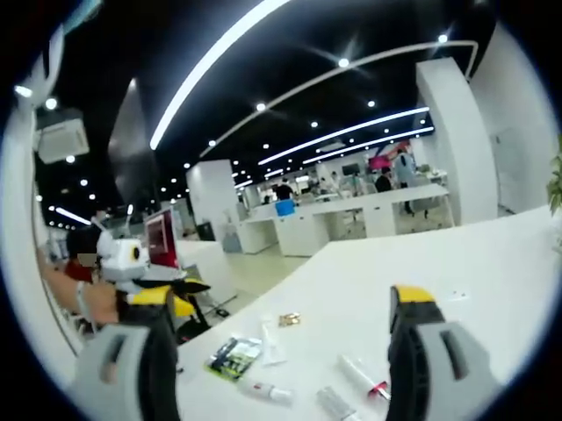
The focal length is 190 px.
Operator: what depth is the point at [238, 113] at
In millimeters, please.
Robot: It's roughly 3031 millimeters from the lens.
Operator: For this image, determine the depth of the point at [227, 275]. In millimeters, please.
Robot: Approximately 2070 millimeters.
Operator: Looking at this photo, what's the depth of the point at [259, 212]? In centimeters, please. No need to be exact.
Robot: Its depth is about 375 centimeters.
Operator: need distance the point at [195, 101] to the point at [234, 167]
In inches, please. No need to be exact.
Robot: Estimated: 119 inches.
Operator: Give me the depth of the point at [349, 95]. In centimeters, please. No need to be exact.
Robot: Its depth is about 300 centimeters.
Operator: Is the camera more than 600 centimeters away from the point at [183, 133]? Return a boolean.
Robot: false
